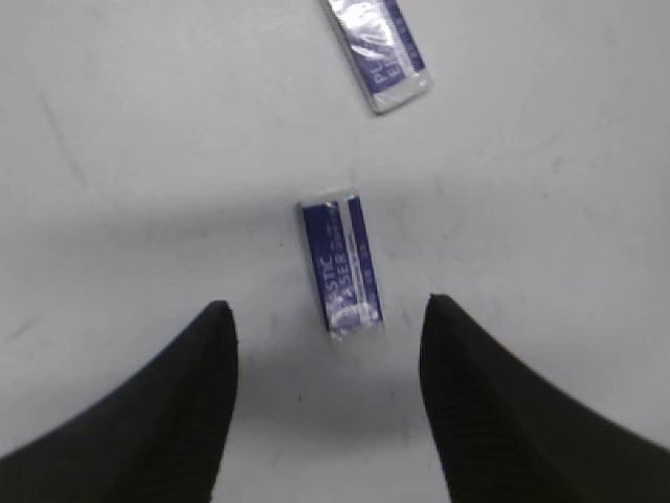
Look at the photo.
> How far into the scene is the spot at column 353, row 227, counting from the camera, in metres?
Somewhere near 0.159 m.
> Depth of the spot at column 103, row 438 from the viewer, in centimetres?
The camera is 6.8 cm from the spot at column 103, row 438.
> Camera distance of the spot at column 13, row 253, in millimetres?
Close to 162 mm.
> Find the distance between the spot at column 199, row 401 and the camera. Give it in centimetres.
It's roughly 9.1 cm from the lens.
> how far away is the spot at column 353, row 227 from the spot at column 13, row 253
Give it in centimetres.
About 10.6 cm apart.
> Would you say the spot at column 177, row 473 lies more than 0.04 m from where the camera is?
Yes.
